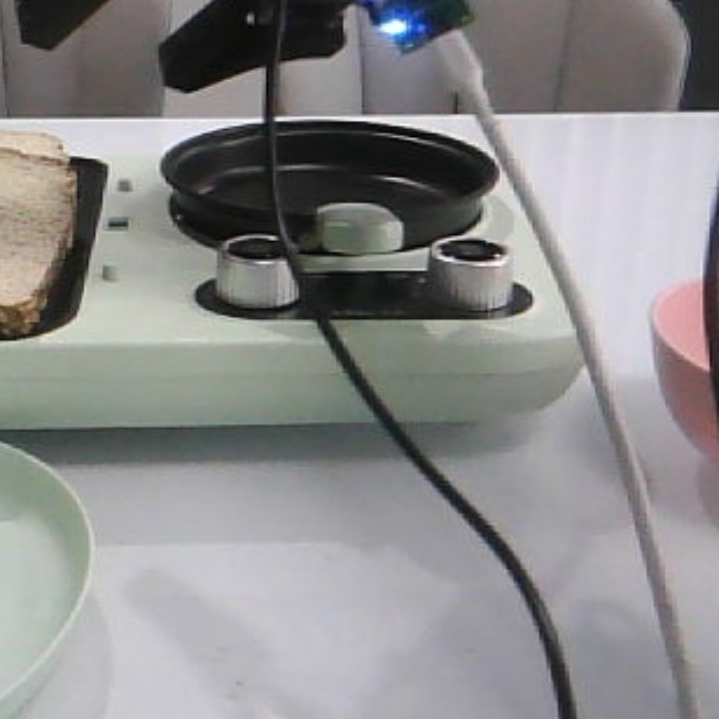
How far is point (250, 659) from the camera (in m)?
0.356
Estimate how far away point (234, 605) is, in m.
0.379
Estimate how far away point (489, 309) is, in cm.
44.3
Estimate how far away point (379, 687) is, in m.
0.343
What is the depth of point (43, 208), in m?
0.498
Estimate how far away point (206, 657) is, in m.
0.356
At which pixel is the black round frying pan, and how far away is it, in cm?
(283, 173), 64.0 cm
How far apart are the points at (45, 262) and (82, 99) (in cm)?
141.8
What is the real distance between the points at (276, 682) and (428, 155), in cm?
35.0
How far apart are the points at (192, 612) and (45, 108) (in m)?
1.546
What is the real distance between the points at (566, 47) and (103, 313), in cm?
108.1
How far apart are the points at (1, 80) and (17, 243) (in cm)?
141.7
